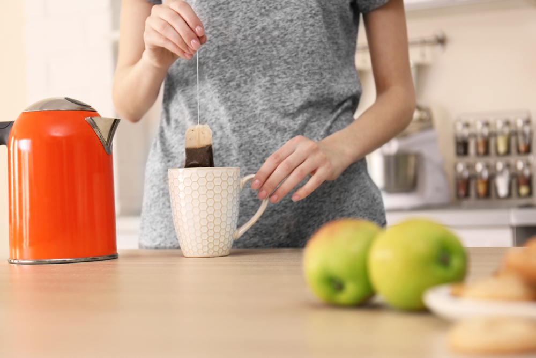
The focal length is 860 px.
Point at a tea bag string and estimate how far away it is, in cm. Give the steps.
Position in the image: (198, 87)
Opposite edges: (198, 51), (198, 124)
Size in the image = 124 - 51 = 73 px
Physical size ~ 10.8 cm
Depth = focal length * physical size / size in the image = 860 * 10.8 / 73 = 127.2 cm
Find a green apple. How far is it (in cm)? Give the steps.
Position in the image: (414, 261)
Opposite edges: (371, 282), (459, 241)
Size in the image = sqrt((459 - 371)**2 + (282 - 241)**2) = 97 px
Physical size ~ 7.7 cm
Depth = focal length * physical size / size in the image = 860 * 7.7 / 97 = 68.3 cm
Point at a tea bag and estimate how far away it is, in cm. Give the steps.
Position in the image: (199, 147)
Opposite edges: (199, 124), (199, 167)
Size in the image = 167 - 124 = 43 px
Physical size ~ 5.4 cm
Depth = focal length * physical size / size in the image = 860 * 5.4 / 43 = 108.0 cm
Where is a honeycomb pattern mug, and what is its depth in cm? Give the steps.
Position in the image: (208, 209)
Opposite edges: (205, 168), (211, 256)
Size in the image = sqrt((211 - 205)**2 + (256 - 168)**2) = 88 px
Physical size ~ 10.7 cm
Depth = focal length * physical size / size in the image = 860 * 10.7 / 88 = 104.6 cm
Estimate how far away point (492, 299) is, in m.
0.63
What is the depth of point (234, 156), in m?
1.25
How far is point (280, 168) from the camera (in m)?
1.07
